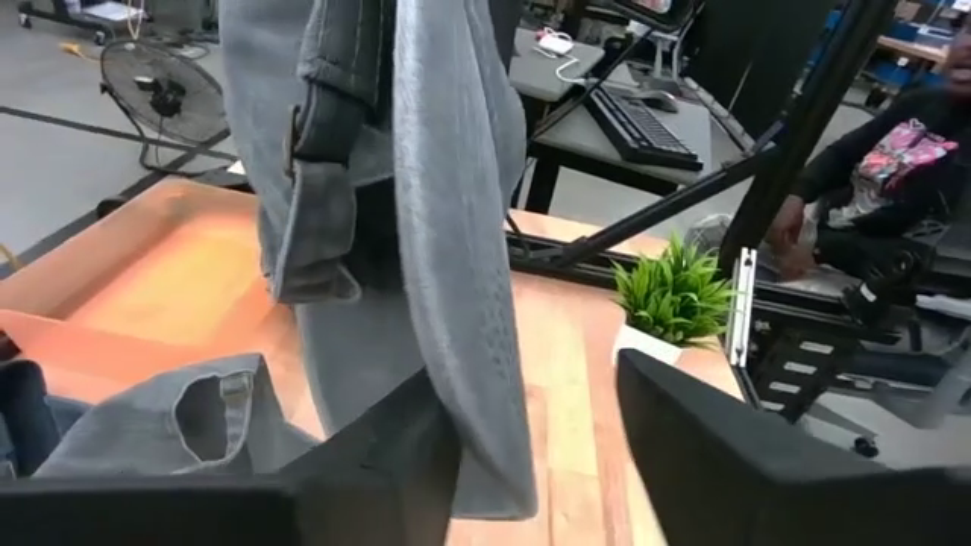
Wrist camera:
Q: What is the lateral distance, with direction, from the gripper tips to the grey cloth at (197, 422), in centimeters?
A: 21.9 cm left to line up with the grey cloth at (197, 422).
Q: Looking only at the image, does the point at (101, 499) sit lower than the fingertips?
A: Yes.
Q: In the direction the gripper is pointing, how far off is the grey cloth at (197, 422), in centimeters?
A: Around 19.5 cm forward.
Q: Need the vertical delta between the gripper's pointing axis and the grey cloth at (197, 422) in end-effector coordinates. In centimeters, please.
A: The grey cloth at (197, 422) is 16.1 cm down.
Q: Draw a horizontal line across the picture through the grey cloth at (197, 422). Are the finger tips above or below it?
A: The finger tips appear above the grey cloth at (197, 422) in the picture.
